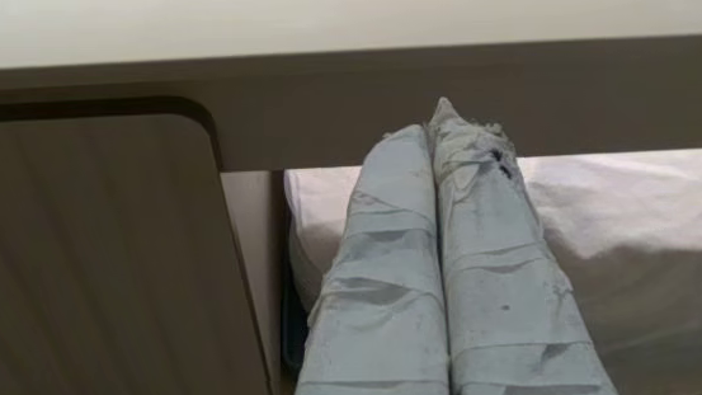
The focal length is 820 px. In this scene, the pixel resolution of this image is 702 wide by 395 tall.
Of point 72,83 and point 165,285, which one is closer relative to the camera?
point 72,83

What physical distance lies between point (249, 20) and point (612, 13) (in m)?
0.208

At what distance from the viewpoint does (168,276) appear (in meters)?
0.594

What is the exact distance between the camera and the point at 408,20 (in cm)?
46.5

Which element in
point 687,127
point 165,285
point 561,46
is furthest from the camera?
point 165,285

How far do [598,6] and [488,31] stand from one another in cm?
7.0

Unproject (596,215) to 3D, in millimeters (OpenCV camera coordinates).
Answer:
(226, 16, 745)

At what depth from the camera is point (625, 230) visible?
2.424ft

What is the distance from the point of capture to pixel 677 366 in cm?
81.6

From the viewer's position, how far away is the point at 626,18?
45.8cm

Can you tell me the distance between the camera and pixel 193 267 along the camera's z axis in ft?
1.923

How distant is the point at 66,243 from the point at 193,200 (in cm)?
10.1

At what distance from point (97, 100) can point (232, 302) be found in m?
0.201

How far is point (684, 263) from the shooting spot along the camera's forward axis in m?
0.739

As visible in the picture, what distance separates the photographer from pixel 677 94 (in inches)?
18.66

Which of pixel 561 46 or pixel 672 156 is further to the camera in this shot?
pixel 672 156

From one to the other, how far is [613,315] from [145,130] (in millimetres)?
496

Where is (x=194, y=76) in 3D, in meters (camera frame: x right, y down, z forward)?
(-0.087, -0.067, 0.460)

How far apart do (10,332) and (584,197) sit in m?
0.505

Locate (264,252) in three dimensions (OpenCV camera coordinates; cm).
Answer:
(-7.1, 4.6, 68.7)

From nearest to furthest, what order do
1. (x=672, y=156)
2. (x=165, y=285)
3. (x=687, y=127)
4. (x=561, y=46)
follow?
(x=561, y=46) → (x=687, y=127) → (x=165, y=285) → (x=672, y=156)

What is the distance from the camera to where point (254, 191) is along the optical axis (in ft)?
2.126

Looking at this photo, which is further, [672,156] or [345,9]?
[672,156]
